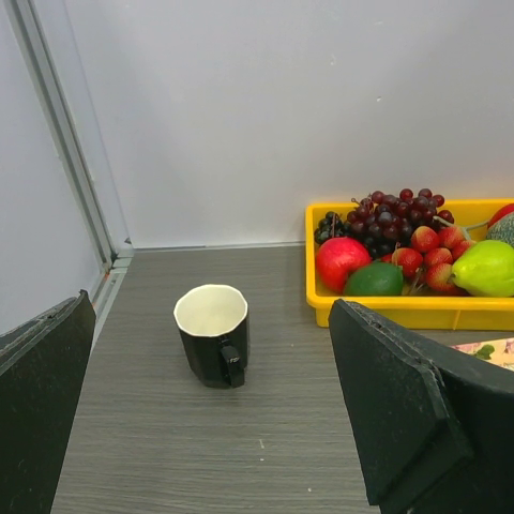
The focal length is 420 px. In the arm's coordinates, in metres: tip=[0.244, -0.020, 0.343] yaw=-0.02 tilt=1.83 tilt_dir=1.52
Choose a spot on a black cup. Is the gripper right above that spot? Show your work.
Black cup: at (212, 315)
Spot straight below the gripper: below the image
Offset right in the image ≈ -0.035 m
Offset up in the image ≈ 0.269 m
Image right, in the arm's axes = (cos(yaw), sin(yaw)) = (cos(-0.02), sin(-0.02)) = (1.000, -0.020)
Image up, in the arm's axes = (-sin(yaw), cos(yaw)) = (0.020, 1.000)
Move = offset right × image right + offset up × image up = -0.035 × (1.000, -0.020) + 0.269 × (0.020, 1.000) = (-0.030, 0.270) m
New position = tip + move = (0.244, -0.020) + (-0.030, 0.270) = (0.214, 0.250) m
Distance to move = √((-0.030)² + 0.270²) = 0.272 m
Lined up (within 0.02 m)? 0.272 ≥ 0.02, so no
